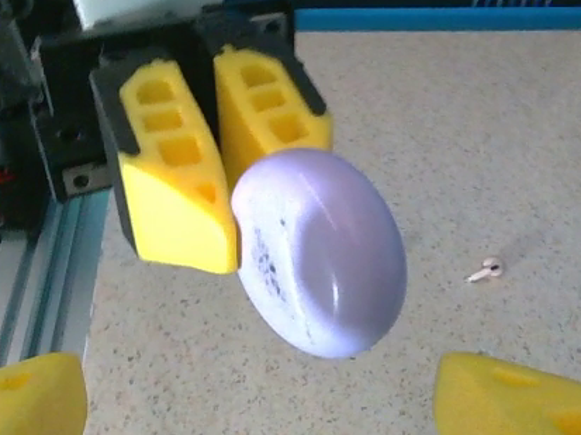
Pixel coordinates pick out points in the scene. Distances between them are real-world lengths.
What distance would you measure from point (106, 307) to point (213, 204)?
0.305 m

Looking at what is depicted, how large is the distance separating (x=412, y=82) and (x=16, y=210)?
445mm

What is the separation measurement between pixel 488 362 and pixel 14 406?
0.223 ft

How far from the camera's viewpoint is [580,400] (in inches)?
2.98

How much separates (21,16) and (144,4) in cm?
11.5

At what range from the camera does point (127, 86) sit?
0.152 metres

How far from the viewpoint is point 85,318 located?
15.80 inches

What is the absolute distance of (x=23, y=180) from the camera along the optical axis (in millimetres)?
469

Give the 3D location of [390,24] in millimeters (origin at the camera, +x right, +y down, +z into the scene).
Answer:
(139, -269, 761)

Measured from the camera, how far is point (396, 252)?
0.117 metres

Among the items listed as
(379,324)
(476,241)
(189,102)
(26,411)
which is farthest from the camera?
(476,241)

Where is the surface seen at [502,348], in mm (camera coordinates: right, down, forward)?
(152, 93, 413)

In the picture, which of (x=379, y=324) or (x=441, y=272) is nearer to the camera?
(x=379, y=324)

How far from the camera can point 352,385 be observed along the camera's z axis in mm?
384

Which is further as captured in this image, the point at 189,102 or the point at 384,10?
the point at 384,10

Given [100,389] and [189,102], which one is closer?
[189,102]

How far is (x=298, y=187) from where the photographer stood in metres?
0.116

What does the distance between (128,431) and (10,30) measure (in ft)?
0.814

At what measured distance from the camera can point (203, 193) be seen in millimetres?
138

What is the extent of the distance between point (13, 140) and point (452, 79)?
0.480 m

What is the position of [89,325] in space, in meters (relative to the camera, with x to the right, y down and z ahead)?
(-0.146, 0.079, 0.396)

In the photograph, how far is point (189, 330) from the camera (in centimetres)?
40.0

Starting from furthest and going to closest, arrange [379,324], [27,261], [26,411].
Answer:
[27,261]
[379,324]
[26,411]
